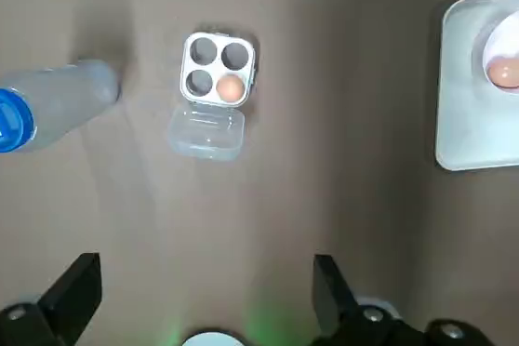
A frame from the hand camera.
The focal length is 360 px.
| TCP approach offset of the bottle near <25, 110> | 206 mm |
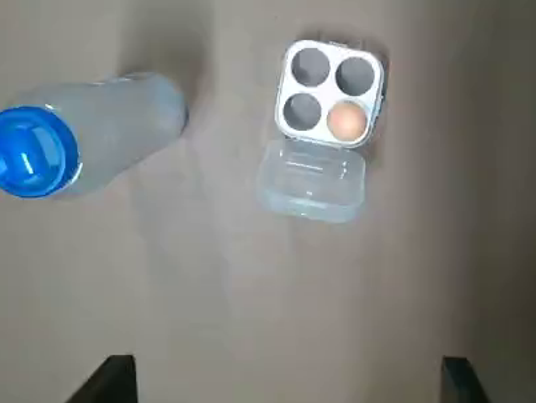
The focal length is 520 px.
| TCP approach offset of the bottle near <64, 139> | 208 mm |
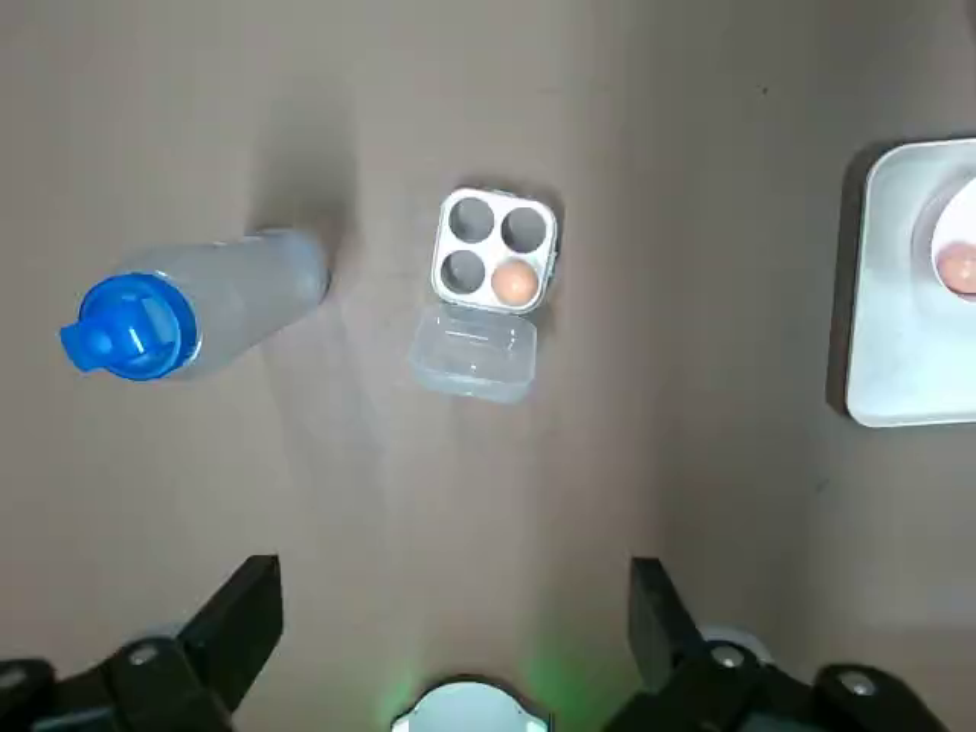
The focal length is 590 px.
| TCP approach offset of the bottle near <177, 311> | 196 mm |
